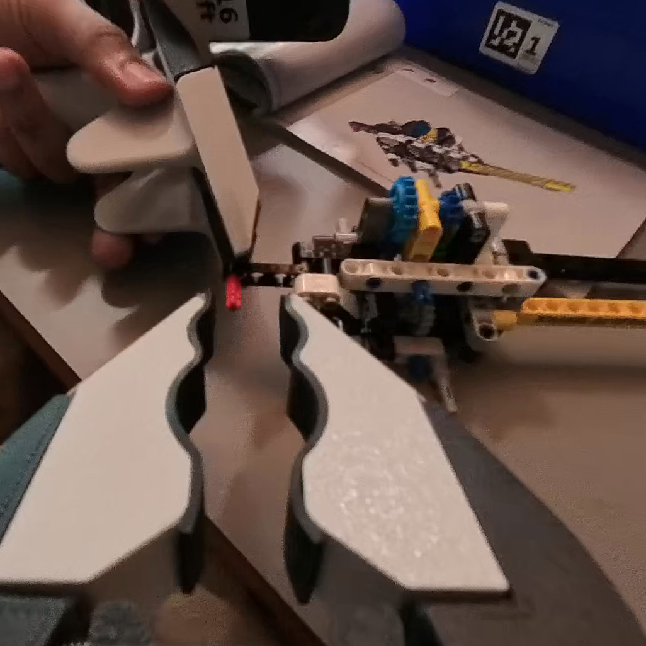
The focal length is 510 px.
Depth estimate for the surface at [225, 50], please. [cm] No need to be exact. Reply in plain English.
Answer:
The distance between the lens and the surface at [225, 50] is 28 cm.
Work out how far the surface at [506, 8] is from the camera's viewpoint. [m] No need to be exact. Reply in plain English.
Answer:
Looking through the camera, the surface at [506, 8] is about 0.33 m away.
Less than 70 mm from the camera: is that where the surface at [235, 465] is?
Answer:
nope
